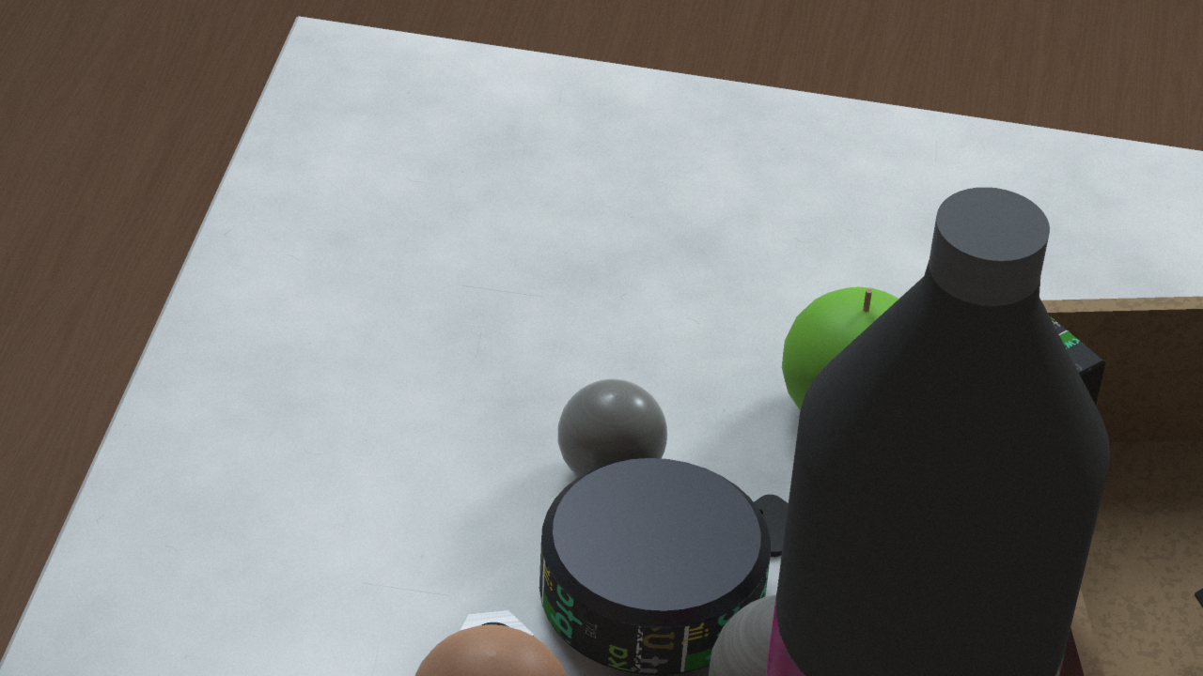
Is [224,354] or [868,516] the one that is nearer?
[868,516]

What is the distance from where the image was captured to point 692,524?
1025 mm

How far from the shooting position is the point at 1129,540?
3.520ft

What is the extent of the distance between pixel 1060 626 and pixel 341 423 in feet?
1.279

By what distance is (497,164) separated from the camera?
1229mm

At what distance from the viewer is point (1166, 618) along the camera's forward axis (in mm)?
1044

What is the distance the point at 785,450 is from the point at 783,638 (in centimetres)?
28.4

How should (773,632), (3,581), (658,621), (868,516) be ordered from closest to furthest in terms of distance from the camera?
(868,516) → (773,632) → (658,621) → (3,581)

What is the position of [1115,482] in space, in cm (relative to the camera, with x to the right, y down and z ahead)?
(20.3, 5.7, 109.6)

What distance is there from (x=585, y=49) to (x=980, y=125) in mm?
1063

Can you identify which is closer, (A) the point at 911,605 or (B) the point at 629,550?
(A) the point at 911,605

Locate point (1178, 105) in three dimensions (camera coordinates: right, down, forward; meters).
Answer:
(0.475, -0.192, 2.280)

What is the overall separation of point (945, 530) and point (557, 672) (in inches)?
9.47

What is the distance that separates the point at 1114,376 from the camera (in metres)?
1.086

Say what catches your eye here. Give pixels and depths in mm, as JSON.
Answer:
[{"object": "can", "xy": [650, 563], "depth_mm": 1010}]

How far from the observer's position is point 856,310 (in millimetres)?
1084

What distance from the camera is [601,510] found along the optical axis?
1.028 meters

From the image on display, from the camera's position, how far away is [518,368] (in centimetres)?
113.3
